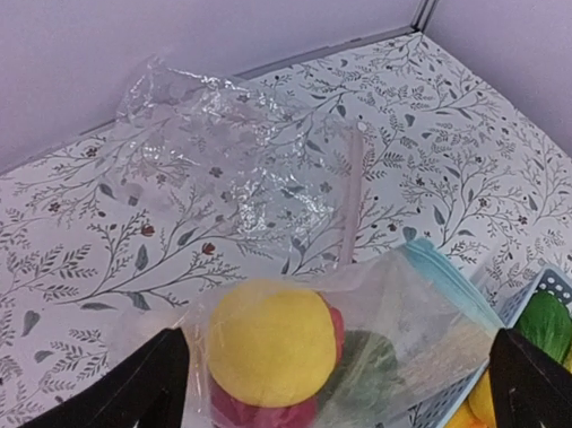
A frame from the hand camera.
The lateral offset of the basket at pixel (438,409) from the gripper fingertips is 89 millimeters to the right.
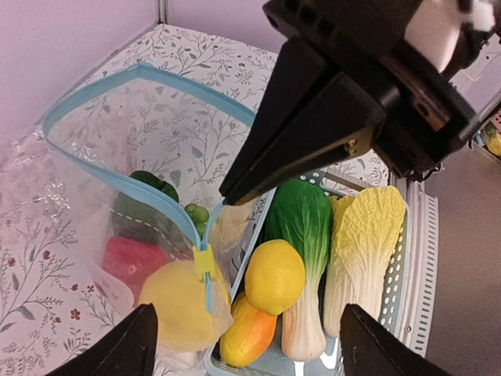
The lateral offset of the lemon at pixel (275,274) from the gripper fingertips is 27 millimeters to the right.
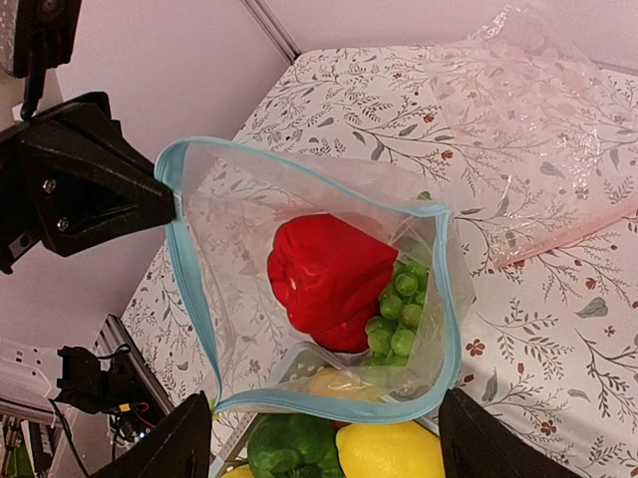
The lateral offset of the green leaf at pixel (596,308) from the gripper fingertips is 252 millimeters to the right.
